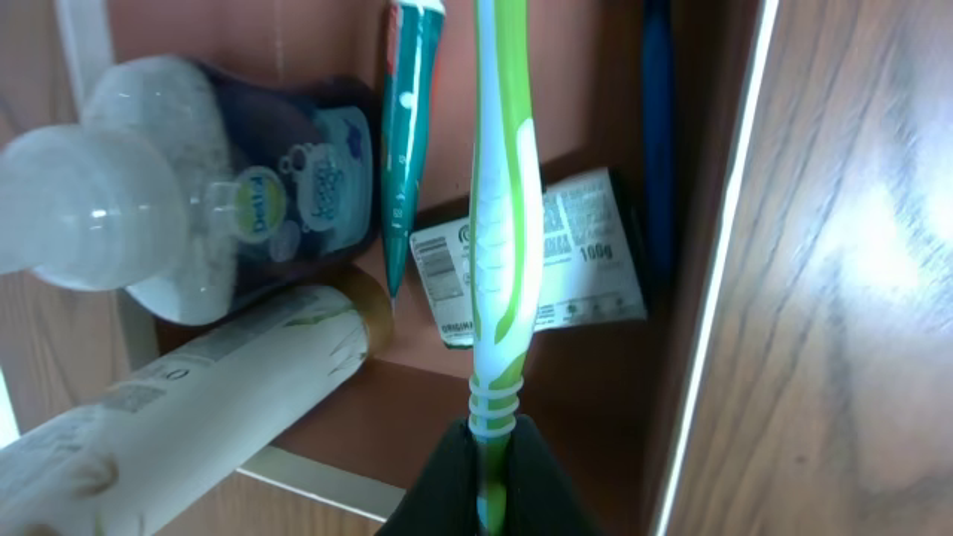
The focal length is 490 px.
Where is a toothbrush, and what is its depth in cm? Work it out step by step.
Position in the image: (504, 192)
Endpoints: (471, 267), (541, 267)
Span in the image = 541 - 471 = 70 px
Actual span ≈ 1.2 cm
Distance from the camera = focal length × actual span / span in the image = 490 × 1.2 / 70 = 8.4 cm
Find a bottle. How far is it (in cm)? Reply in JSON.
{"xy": [186, 200], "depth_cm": 12.7}
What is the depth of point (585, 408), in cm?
22.2
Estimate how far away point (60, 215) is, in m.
0.108
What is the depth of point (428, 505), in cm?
6.2
